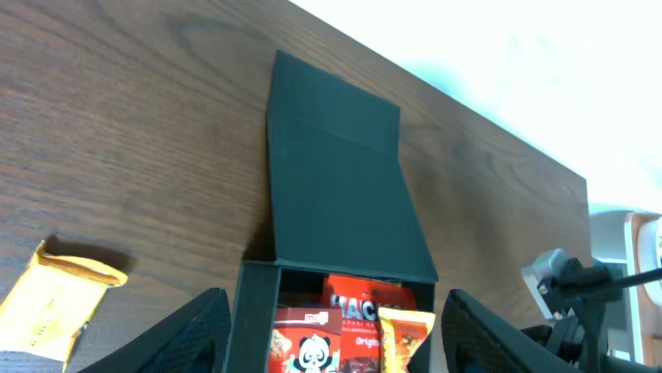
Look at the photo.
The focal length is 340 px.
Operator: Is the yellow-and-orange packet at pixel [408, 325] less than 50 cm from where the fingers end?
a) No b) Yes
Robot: b)
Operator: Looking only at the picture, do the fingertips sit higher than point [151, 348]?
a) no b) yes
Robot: b)
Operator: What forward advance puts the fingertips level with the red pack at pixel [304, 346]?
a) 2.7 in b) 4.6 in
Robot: b)
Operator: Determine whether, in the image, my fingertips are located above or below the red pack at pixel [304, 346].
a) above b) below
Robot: a)
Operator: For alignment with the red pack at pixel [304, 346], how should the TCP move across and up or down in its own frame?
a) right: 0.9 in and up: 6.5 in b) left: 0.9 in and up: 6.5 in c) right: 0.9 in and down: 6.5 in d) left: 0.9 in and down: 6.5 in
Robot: d)
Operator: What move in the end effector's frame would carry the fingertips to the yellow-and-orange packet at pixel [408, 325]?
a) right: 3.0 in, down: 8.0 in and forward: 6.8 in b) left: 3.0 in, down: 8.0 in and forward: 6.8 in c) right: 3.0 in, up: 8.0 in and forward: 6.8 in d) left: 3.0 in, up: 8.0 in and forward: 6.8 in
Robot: a)
